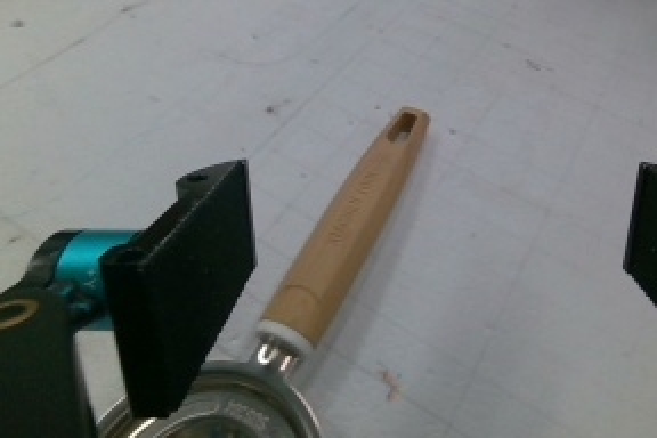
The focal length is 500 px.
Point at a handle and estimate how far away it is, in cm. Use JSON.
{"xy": [315, 284], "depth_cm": 16.7}
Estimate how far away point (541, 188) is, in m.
0.226
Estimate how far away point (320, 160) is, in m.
0.225
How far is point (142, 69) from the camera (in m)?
0.252
